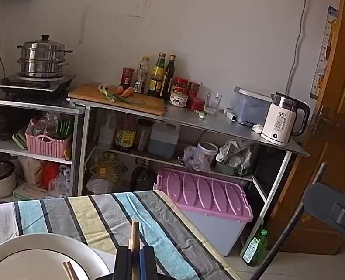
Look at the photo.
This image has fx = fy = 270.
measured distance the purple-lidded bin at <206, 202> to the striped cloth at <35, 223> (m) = 1.06
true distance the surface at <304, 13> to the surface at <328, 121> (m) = 0.73
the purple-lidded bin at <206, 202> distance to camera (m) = 1.37
